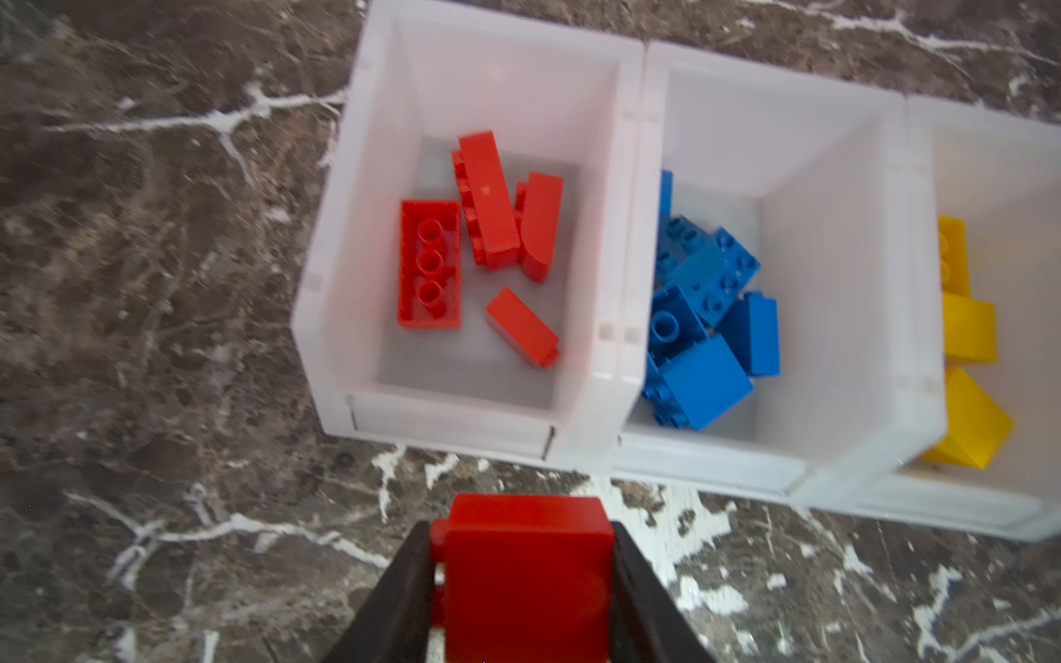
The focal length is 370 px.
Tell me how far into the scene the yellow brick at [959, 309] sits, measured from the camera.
20.4 centimeters, roughly.
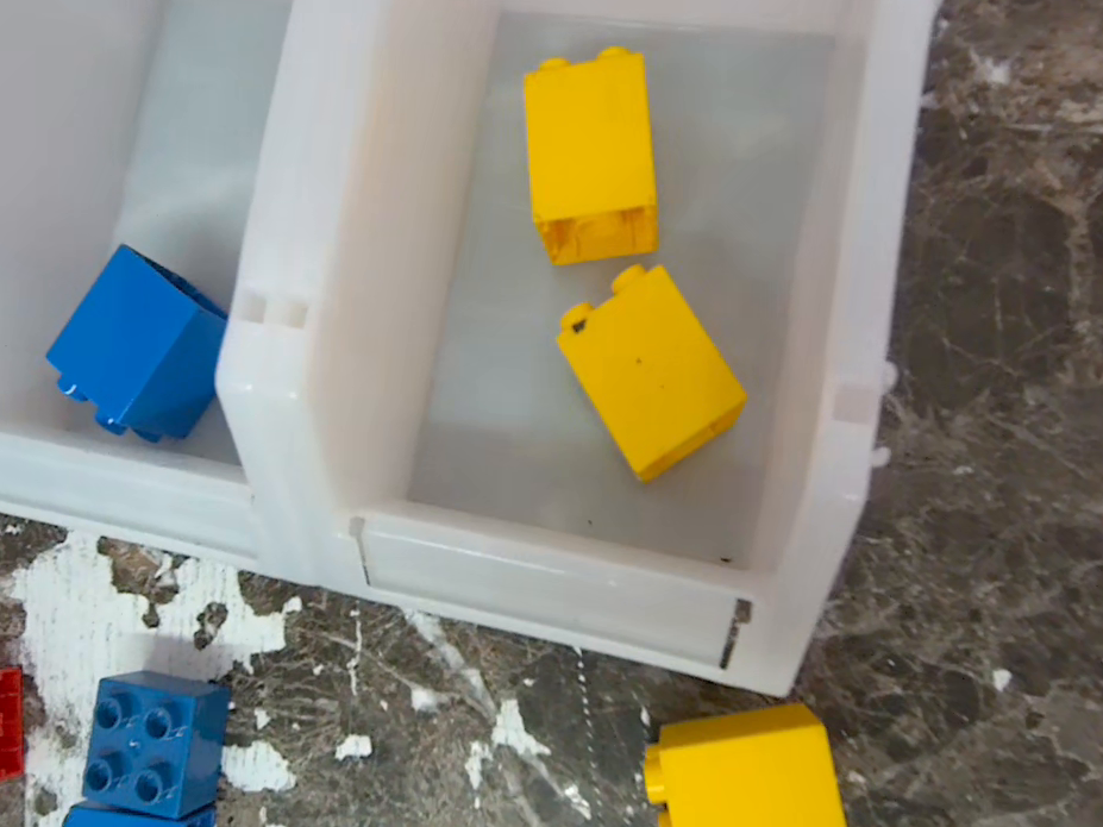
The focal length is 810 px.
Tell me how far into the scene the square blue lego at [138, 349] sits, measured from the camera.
22.4 centimeters, roughly.
